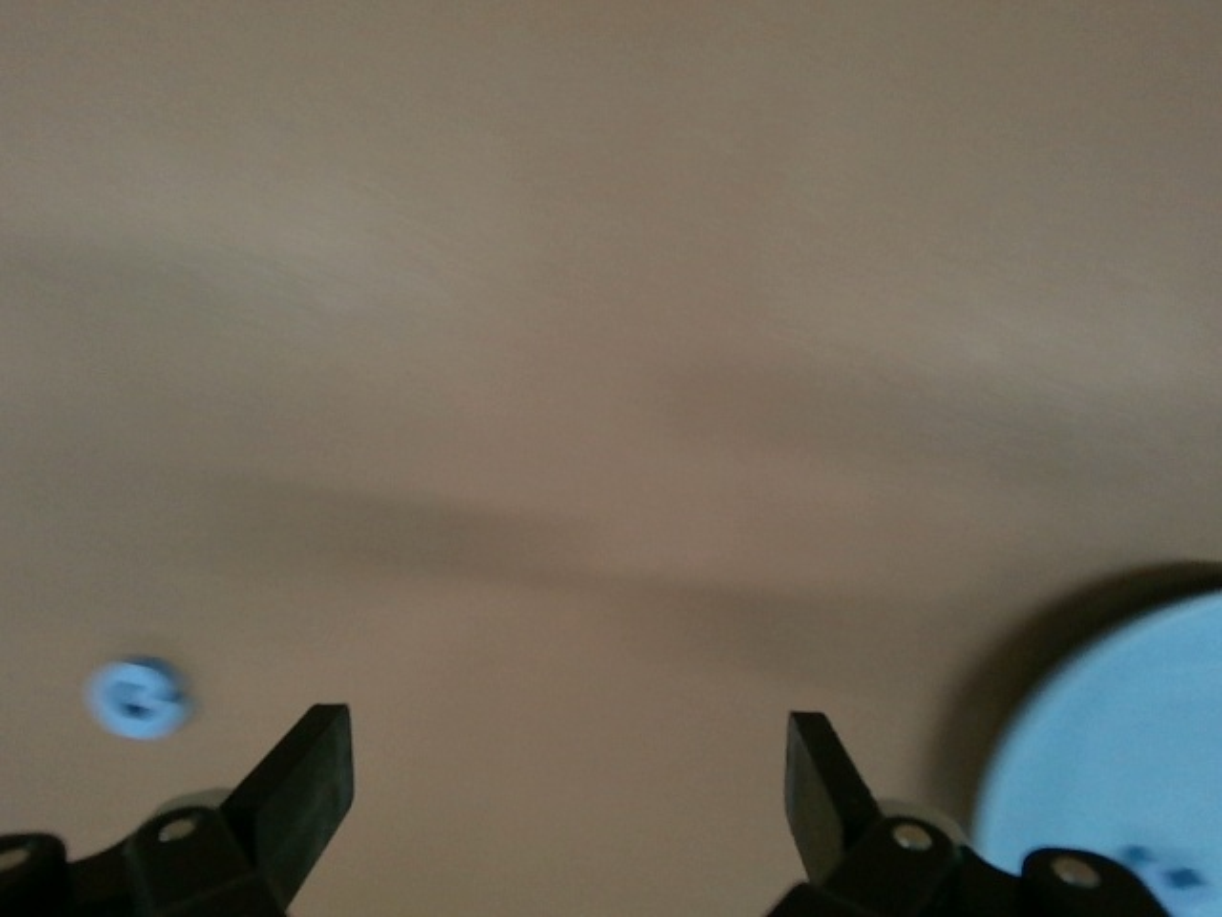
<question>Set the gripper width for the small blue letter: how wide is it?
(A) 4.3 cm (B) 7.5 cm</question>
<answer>(A) 4.3 cm</answer>
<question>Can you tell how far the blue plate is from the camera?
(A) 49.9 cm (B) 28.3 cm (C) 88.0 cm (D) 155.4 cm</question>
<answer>(B) 28.3 cm</answer>
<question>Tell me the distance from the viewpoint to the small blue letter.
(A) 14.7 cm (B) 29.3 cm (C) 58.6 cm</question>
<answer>(B) 29.3 cm</answer>
